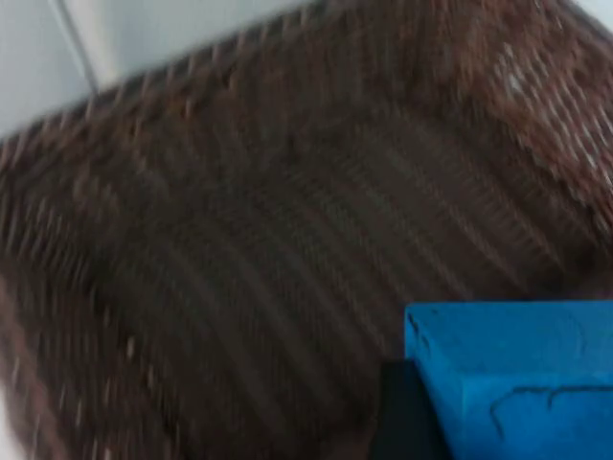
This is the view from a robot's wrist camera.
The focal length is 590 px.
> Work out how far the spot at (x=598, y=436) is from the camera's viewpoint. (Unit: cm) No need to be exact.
9 cm
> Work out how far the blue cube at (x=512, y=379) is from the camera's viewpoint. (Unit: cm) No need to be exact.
8 cm
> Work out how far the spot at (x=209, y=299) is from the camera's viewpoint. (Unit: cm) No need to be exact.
26 cm
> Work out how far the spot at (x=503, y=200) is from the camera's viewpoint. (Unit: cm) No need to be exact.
29 cm
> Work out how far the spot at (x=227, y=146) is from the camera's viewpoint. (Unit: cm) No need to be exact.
28 cm
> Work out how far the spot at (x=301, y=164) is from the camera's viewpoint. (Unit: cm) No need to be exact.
30 cm
